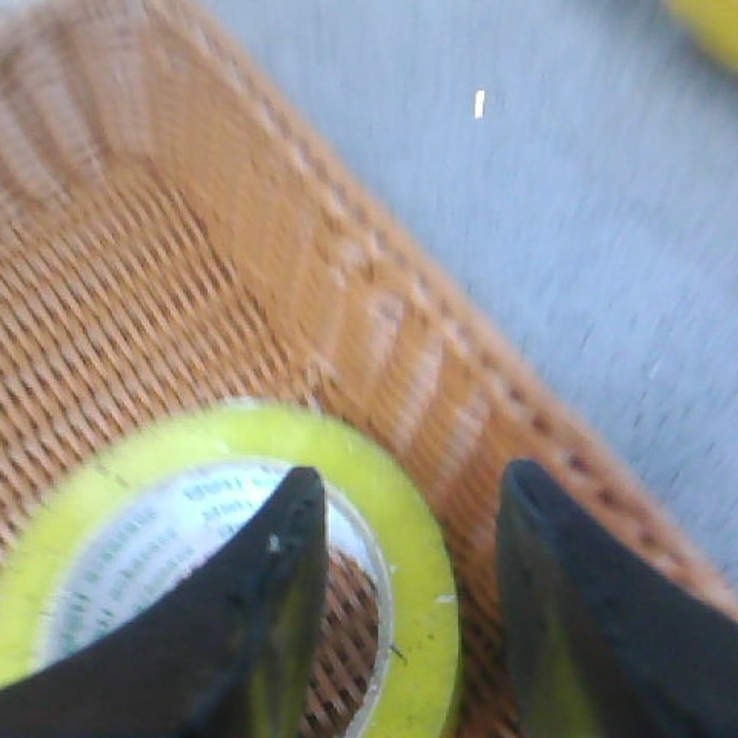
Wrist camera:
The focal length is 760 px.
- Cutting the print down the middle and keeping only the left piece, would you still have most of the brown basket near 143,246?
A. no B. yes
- B
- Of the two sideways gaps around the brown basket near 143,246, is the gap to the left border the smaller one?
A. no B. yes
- B
